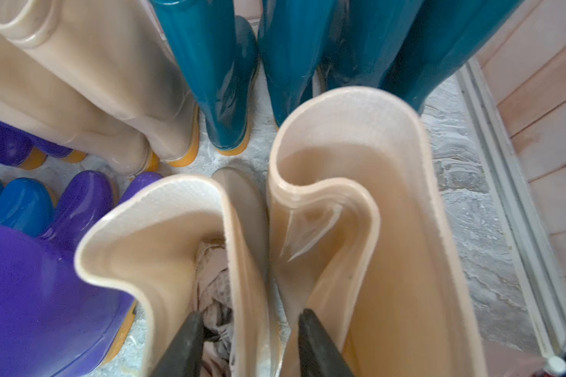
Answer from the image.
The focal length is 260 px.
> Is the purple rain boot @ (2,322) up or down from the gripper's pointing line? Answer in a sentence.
Move down.
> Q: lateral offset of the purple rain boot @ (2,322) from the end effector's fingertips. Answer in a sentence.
That's 184 millimeters to the left.
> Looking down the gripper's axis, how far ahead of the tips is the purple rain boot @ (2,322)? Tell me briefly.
Close to 63 millimeters.
